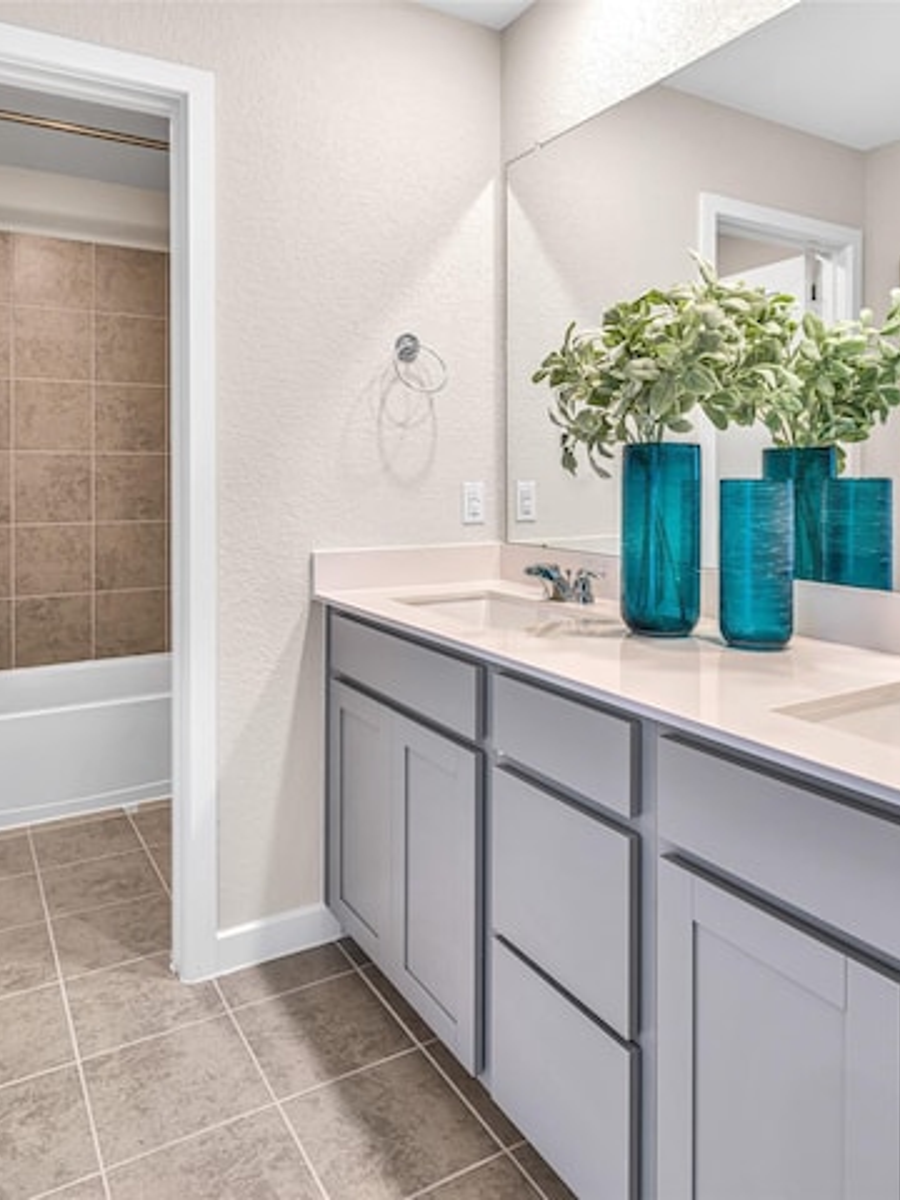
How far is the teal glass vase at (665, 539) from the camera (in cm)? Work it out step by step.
Endpoints: (660, 442), (660, 637)
True size ≈ 35.2 cm
Size in the image = 637 - 442 = 195 px
Focal length ≈ 900 px
Depth = focal length · true size / size in the image = 900 · 35.2 / 195 = 162.5 cm
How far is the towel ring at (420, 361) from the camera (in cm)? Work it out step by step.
Endpoints: (415, 334), (416, 392)
True size ≈ 14.7 cm
Size in the image = √((416 - 415)² + (392 - 334)²) = 58 px
Depth = focal length · true size / size in the image = 900 · 14.7 / 58 = 228.1 cm
